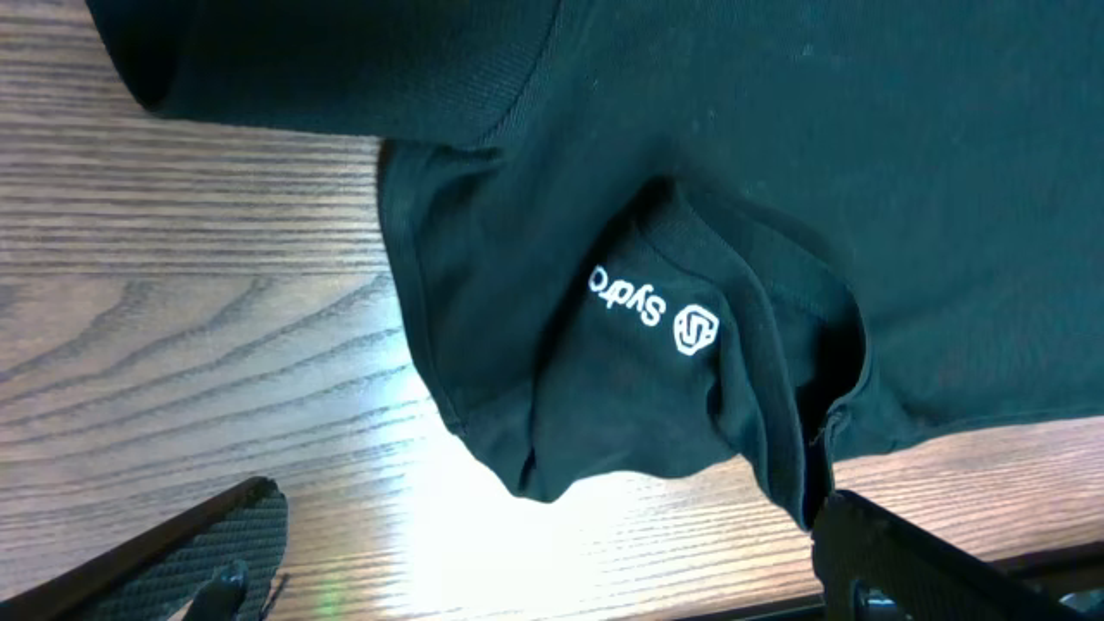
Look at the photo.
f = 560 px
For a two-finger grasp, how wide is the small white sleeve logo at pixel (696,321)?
1.4 cm

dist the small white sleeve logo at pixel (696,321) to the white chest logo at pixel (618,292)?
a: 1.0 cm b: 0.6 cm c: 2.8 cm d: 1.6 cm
c

